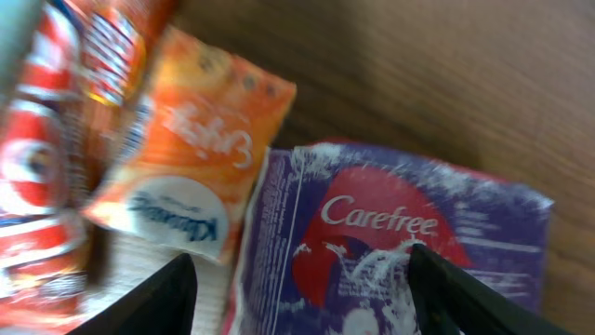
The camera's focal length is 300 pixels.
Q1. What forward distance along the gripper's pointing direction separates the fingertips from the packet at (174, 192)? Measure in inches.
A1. 0.5 inches

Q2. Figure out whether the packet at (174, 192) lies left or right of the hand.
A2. left

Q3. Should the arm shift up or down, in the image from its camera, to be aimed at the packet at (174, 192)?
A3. up

